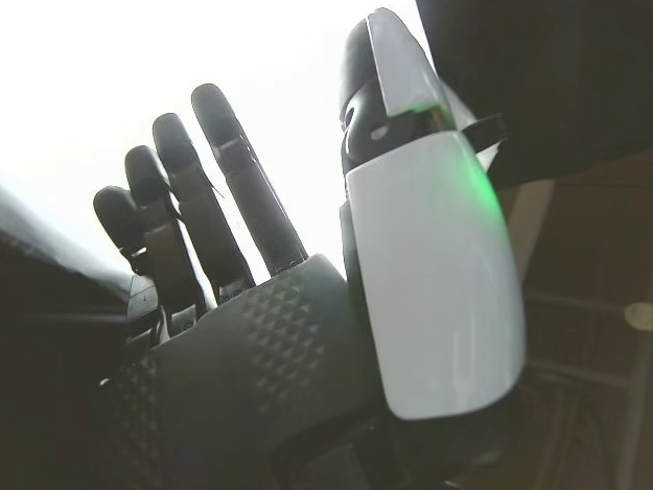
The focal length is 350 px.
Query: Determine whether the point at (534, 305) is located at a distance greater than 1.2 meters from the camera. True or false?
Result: true
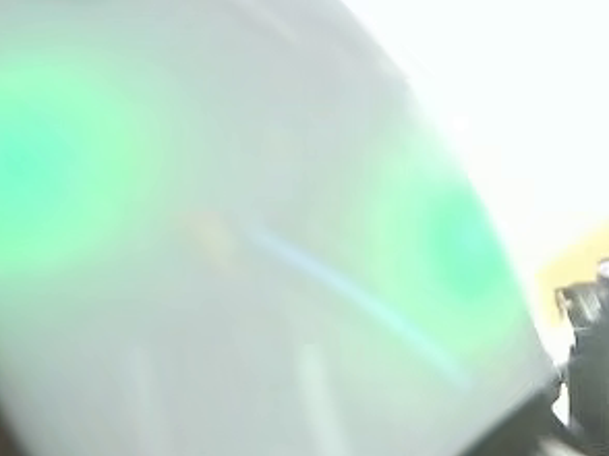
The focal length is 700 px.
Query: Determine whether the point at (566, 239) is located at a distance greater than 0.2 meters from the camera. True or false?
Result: true
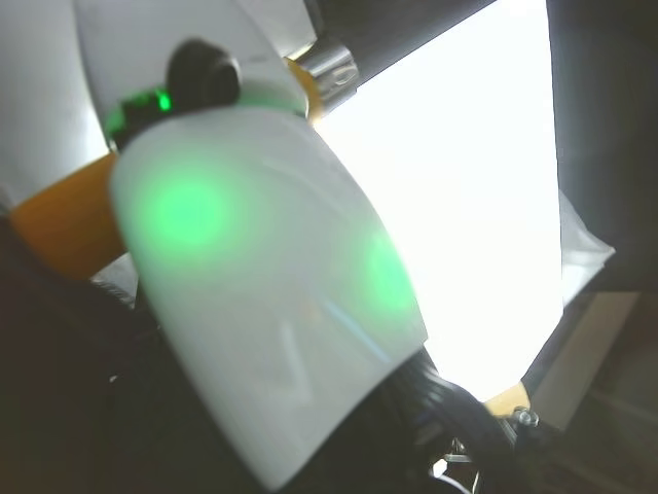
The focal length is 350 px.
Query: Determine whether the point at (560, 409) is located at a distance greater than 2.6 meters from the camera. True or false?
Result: false
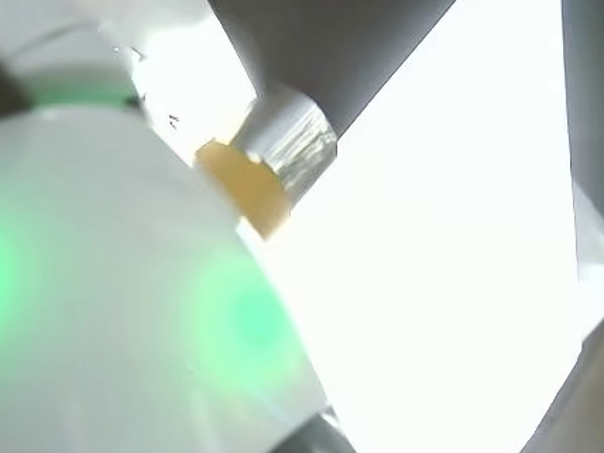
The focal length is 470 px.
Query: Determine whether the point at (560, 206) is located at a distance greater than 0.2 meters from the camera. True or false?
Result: true
